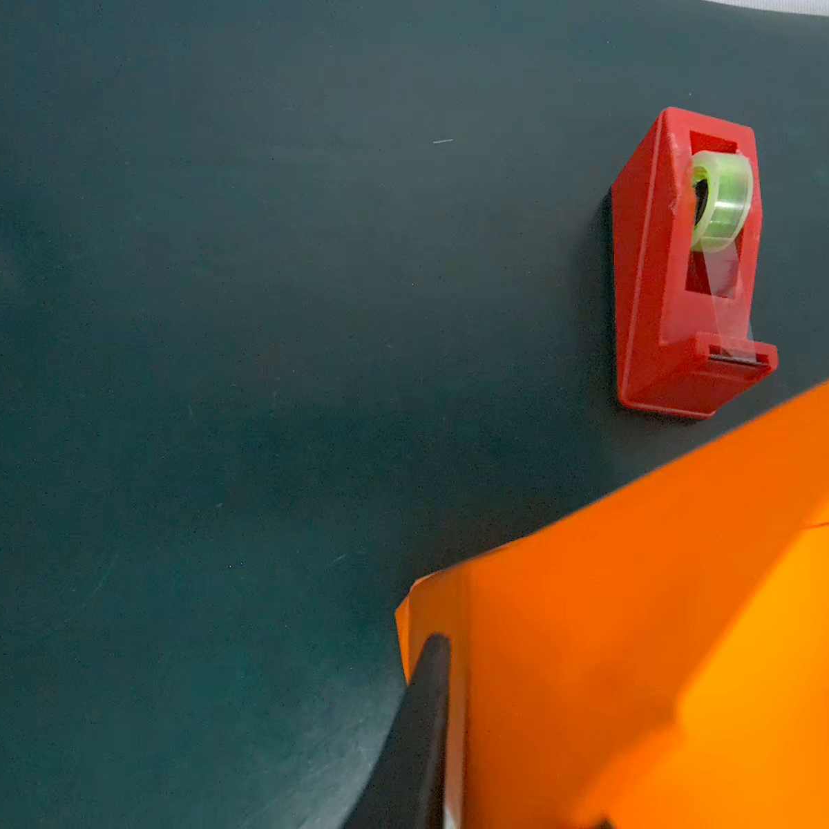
Which way is the red tape dispenser from the hand, and how far along each of the hand's axes?
Answer: To get to the red tape dispenser: 4.5 inches to the right, 1.8 inches up and 7.3 inches forward.
